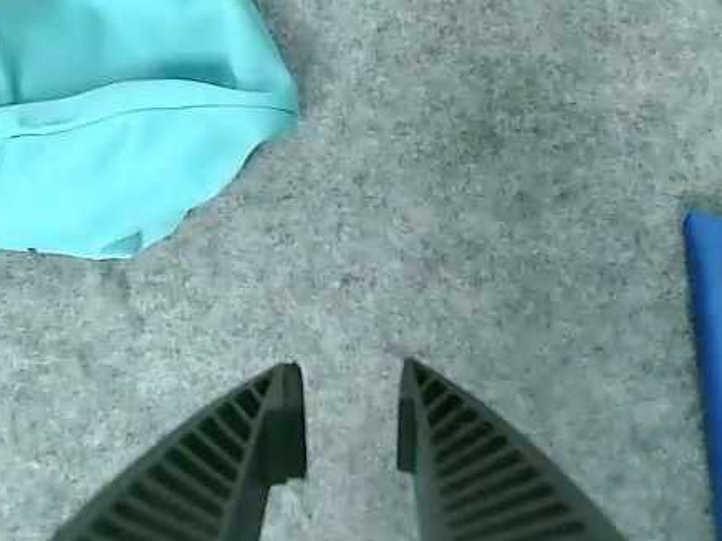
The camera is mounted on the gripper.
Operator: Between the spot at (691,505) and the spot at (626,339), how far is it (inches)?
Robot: Estimated: 2.3 in.
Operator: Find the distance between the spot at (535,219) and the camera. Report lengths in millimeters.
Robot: About 256 mm.
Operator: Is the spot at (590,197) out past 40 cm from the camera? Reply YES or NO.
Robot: NO
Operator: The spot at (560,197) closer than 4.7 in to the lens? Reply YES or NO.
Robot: NO
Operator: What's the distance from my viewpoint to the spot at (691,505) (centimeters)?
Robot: 25.6 cm or so.
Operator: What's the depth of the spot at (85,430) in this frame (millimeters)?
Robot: Close to 247 mm.
